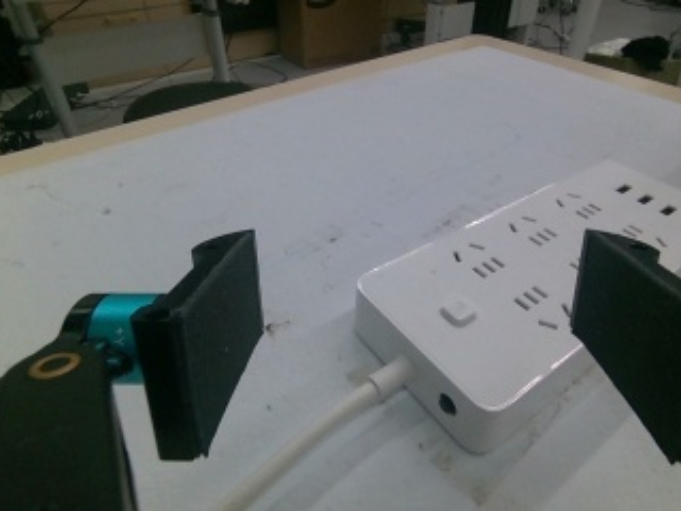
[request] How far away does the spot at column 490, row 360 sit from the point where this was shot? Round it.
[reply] 17 centimetres
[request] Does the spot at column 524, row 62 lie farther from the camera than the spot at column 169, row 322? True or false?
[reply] true
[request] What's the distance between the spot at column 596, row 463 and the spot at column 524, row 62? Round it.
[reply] 51 centimetres
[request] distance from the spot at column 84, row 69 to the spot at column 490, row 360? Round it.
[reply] 175 centimetres
